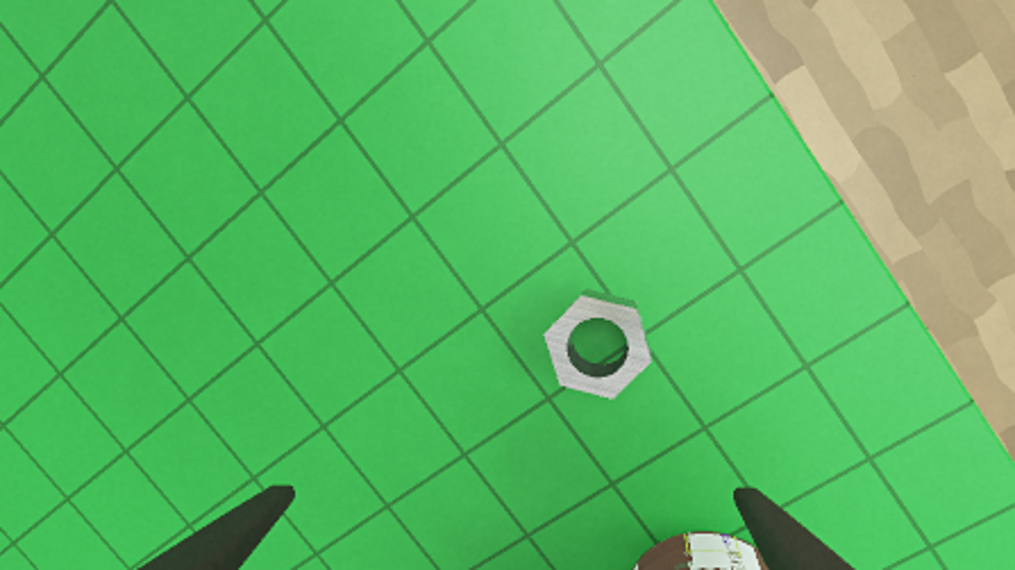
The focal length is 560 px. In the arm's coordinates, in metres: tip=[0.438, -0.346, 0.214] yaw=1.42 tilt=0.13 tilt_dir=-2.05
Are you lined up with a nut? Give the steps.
Nut: pixel (584, 369)
Going straight down, the gripper lands at: (579, 340)
Offset right in the image ≈ 0.003 m
Offset up in the image ≈ -0.009 m
Image right, in the arm's axes = (cos(yaw), sin(yaw)) = (cos(1.42), sin(1.42)) = (0.150, 0.989)
Image up, in the arm's axes = (-sin(yaw), cos(yaw)) = (-0.989, 0.150)
Move = offset right × image right + offset up × image up = 0.003 × (0.150, 0.989) + (-0.009) × (-0.989, 0.150) = (0.009, 0.002) m
New position = tip + move = (0.438, -0.346) + (0.009, 0.002) = (0.447, -0.344) m
Distance to move = √(0.009² + 0.002²) = 0.009 m
Lined up (within 0.02 m)? 0.009 < 0.02, so yes
